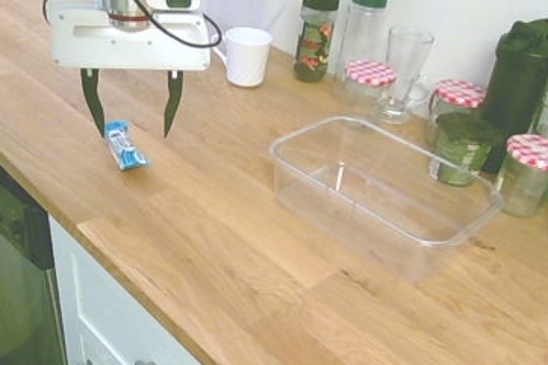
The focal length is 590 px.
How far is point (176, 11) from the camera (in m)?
0.713
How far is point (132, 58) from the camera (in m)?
0.751
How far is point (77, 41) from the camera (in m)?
0.733
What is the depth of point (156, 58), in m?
0.754
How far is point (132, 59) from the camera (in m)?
0.752
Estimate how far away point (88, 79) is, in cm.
76.7
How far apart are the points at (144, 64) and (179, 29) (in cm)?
6.3
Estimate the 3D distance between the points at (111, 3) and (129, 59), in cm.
7.7
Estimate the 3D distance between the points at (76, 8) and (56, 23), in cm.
3.1
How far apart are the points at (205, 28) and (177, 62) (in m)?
0.057
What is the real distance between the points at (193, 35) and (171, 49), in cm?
3.2
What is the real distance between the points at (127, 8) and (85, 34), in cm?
7.3
